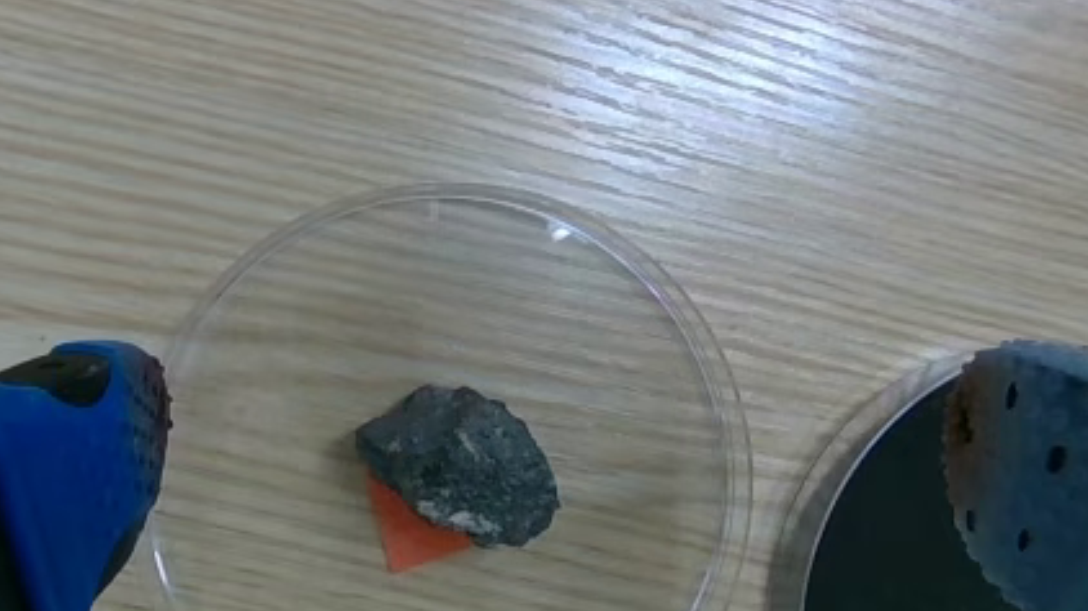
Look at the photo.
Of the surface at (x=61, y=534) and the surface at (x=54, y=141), the surface at (x=54, y=141) is lower.
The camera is 0.164 meters above the table.
